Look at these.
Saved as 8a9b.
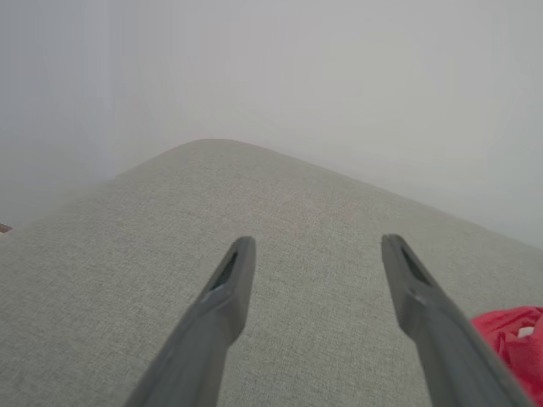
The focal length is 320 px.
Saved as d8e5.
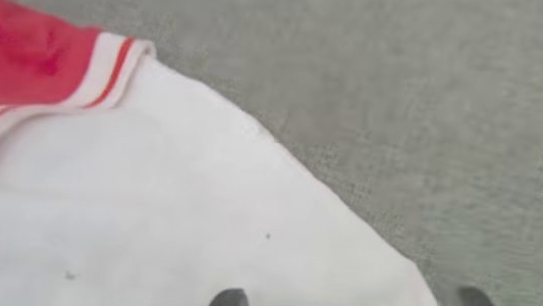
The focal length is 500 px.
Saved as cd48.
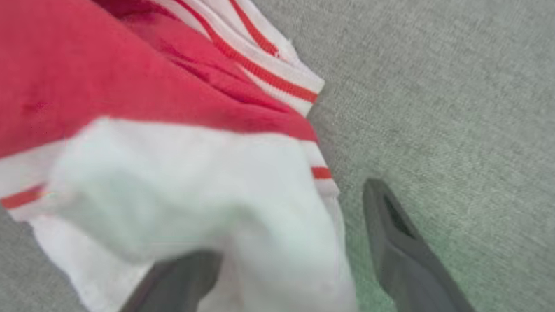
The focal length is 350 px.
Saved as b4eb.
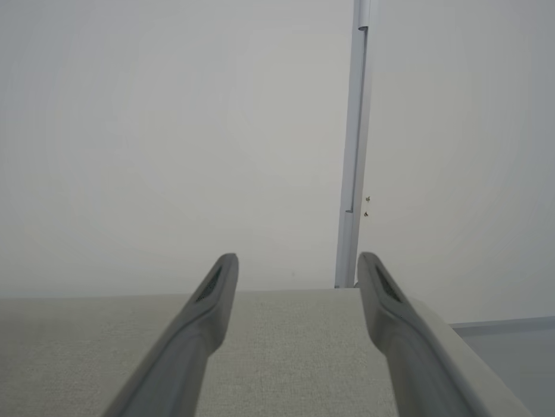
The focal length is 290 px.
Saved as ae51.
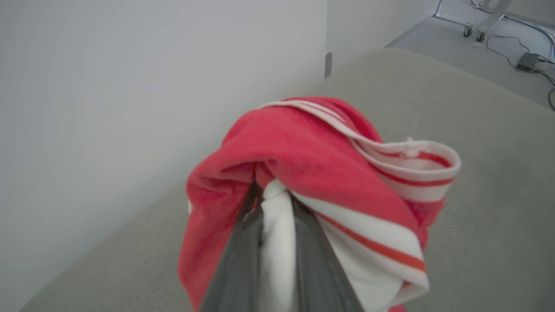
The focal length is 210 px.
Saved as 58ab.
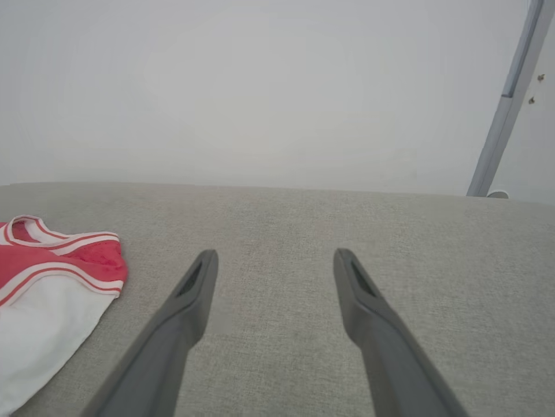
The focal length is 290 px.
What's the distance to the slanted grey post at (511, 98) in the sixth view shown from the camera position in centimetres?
50.4
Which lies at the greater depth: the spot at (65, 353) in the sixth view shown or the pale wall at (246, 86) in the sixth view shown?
pale wall at (246, 86) in the sixth view shown
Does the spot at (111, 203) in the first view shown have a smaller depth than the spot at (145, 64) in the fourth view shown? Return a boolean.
True
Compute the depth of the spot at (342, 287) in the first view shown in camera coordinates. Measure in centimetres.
26.6
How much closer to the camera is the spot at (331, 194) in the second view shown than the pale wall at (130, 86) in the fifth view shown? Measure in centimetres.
23.2
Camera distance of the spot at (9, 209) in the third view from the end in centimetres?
57.1
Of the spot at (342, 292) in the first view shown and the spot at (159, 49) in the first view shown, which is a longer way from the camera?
spot at (159, 49) in the first view shown
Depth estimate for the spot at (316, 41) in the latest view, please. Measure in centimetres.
45.8
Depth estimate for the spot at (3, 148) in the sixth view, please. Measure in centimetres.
65.3
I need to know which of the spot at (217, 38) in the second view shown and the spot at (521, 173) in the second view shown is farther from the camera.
spot at (217, 38) in the second view shown
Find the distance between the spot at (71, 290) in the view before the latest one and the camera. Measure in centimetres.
30.6
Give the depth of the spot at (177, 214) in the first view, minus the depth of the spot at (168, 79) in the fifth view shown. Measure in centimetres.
-8.5
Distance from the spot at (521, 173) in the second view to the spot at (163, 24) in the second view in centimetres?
12.6
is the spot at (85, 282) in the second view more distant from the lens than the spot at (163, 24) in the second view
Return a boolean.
False
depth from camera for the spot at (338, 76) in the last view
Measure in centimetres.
48.2
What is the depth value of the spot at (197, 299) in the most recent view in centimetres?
8.4
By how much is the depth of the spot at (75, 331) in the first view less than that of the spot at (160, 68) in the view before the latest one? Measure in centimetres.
15.9
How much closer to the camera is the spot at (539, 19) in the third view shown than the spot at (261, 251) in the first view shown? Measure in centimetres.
15.6
